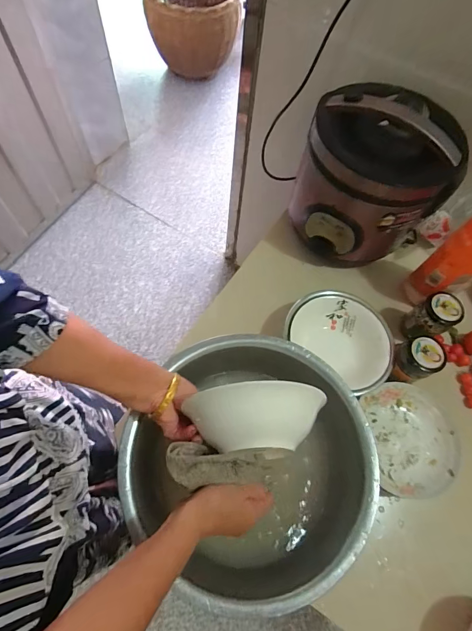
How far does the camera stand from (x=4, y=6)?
0.872 meters

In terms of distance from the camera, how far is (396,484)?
518mm

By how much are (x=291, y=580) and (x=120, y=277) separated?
1.148m

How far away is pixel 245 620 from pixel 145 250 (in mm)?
1255

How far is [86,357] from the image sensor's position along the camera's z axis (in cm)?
35.4

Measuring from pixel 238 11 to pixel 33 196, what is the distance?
4.073 feet

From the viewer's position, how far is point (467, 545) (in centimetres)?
55.0

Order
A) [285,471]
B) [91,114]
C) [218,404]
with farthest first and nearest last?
[91,114]
[285,471]
[218,404]

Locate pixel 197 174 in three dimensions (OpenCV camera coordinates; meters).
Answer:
(-0.178, -0.650, 1.570)

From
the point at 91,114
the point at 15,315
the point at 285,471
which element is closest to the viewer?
the point at 15,315

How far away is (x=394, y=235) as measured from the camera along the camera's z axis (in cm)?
62.4

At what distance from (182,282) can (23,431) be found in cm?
108.7

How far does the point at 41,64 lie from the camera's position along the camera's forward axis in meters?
1.127

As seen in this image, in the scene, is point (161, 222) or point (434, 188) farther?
point (161, 222)

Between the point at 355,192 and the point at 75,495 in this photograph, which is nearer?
the point at 75,495

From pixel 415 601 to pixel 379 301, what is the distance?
1.587ft

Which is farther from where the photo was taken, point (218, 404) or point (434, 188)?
point (434, 188)

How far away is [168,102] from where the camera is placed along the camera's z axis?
1666 millimetres

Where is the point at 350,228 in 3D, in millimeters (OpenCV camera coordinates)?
(202, -153, 600)

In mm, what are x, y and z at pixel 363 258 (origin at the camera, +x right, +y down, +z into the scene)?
(256, -114, 684)

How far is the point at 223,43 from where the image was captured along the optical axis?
66.08 inches

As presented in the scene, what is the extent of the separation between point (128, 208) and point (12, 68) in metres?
0.576

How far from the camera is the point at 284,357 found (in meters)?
0.530
